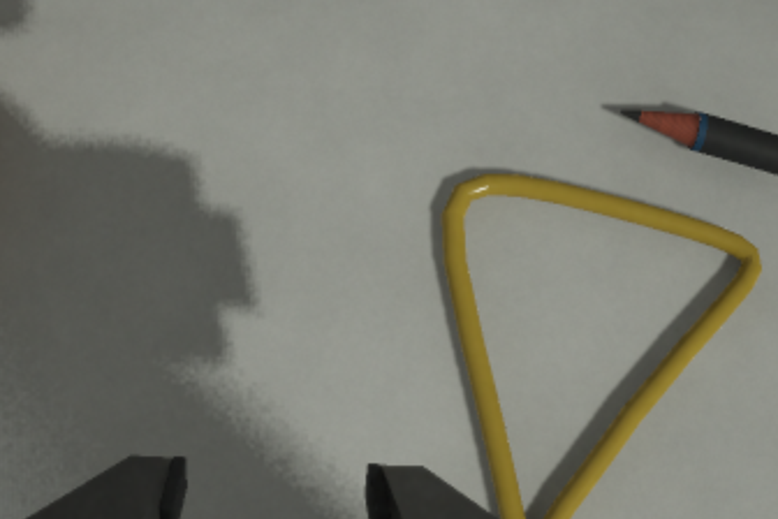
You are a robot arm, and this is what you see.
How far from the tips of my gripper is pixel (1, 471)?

4.3 inches.

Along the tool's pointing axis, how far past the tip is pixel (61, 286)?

3.7 inches.

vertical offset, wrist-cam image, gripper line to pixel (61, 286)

0.1 inches up.

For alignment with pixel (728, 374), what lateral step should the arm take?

4.3 inches to the right.

